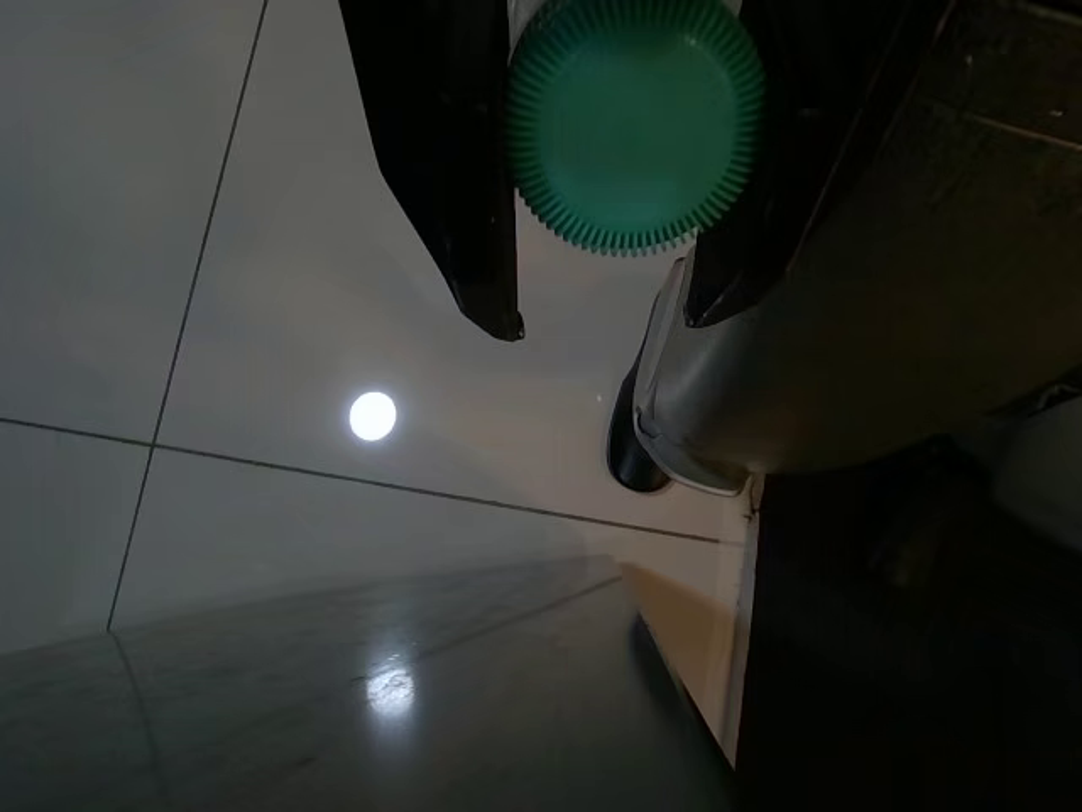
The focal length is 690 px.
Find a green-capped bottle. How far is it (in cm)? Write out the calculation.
Location: (636, 119)
Edge pixels: (506, 127), (765, 127)
Apparent size = 765 - 506 = 259 px
Actual size ≈ 2.8 cm
Depth = focal length * actual size / apparent size = 690 * 2.8 / 259 = 7.5 cm
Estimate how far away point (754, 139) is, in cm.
7.5
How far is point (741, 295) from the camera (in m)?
0.091
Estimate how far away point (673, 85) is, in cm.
7.1
